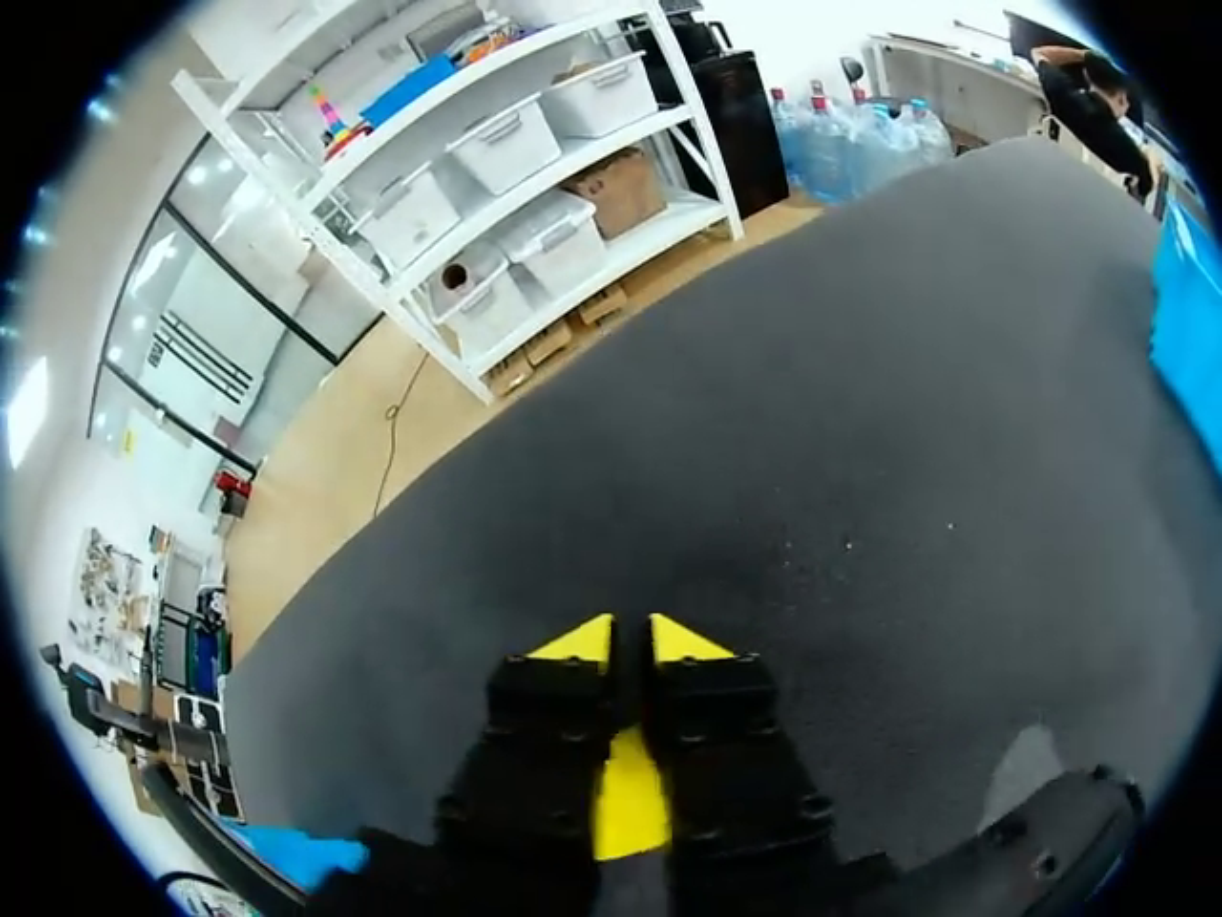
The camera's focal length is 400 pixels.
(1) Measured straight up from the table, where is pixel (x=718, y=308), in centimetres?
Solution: 0.0
